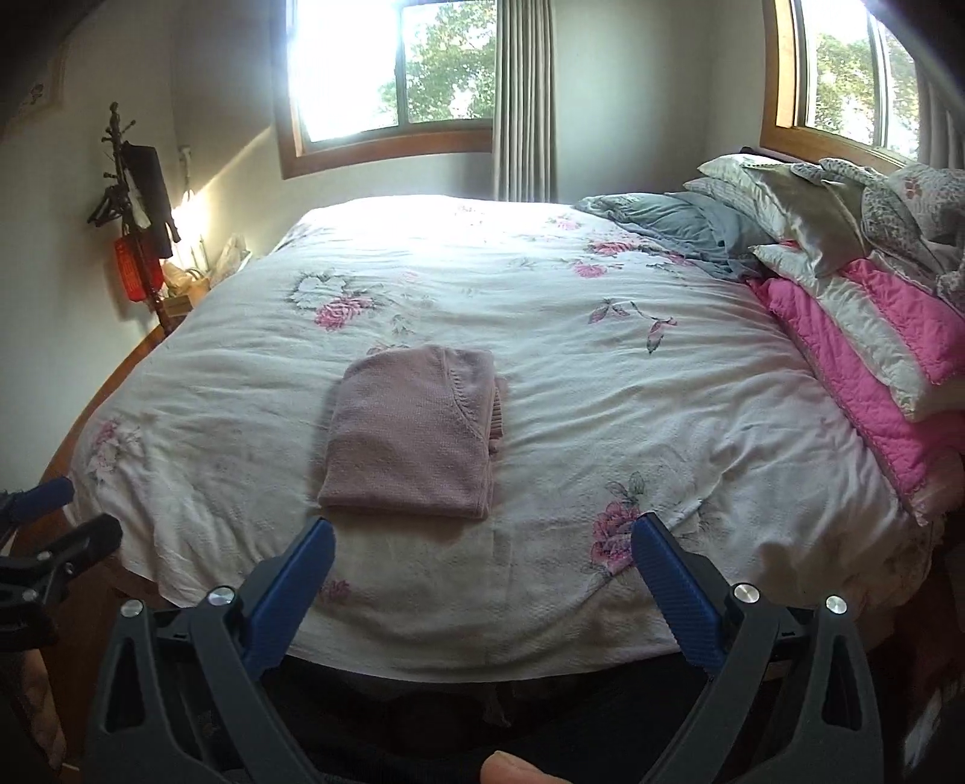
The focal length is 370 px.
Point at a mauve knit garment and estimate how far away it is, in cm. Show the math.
Pixel: (417, 435)
Edges: (327, 426), (501, 435)
Span in the image = √((501 − 327)² + (435 − 426)²) = 174 px
Real span ≈ 23.1 cm
Distance from the camera = focal length × real span / span in the image = 370 × 23.1 / 174 = 49.1 cm
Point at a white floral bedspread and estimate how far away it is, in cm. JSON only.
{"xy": [604, 423], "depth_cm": 49.7}
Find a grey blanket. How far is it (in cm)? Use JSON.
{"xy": [676, 227], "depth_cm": 102.3}
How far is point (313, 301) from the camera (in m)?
0.725
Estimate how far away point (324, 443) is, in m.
0.477
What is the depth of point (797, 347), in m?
0.635
